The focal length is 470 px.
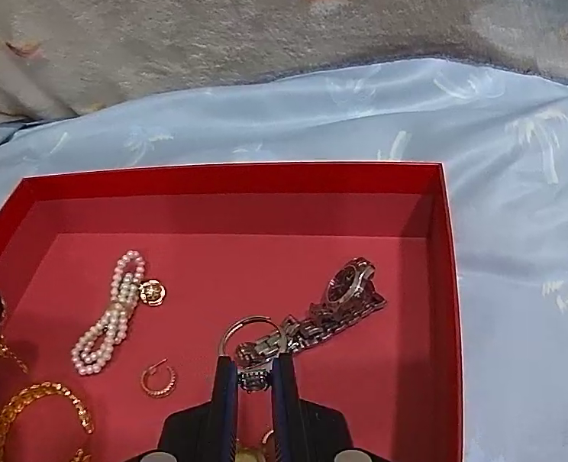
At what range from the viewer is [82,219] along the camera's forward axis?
278 millimetres

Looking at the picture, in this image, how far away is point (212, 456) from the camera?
7.7cm

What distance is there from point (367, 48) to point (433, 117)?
0.243 feet

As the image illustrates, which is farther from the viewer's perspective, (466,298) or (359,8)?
(359,8)

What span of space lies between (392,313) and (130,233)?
16.3cm

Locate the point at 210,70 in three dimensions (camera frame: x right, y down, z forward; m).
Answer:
(-0.056, -0.124, 0.348)

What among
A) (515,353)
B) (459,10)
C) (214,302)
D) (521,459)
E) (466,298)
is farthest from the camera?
(459,10)

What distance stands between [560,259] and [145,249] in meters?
0.227

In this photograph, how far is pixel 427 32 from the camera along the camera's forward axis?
0.289 m

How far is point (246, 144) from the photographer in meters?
0.298

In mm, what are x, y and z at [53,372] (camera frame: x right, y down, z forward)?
(-119, 72, 216)

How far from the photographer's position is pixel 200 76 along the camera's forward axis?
0.355 meters

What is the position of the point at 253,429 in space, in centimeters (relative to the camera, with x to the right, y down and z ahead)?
(-1.2, 8.2, 18.3)

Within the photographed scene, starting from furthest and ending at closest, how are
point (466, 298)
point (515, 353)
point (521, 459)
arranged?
point (466, 298) → point (515, 353) → point (521, 459)

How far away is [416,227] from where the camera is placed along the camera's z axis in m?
0.238

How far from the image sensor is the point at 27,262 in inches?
10.36

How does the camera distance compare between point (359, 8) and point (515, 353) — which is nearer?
point (515, 353)

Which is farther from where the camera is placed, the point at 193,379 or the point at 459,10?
the point at 459,10

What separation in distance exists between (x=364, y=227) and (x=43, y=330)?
185 mm

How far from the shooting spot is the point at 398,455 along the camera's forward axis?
0.167 m

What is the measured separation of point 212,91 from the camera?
1.085 ft

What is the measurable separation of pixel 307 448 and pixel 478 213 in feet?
0.607
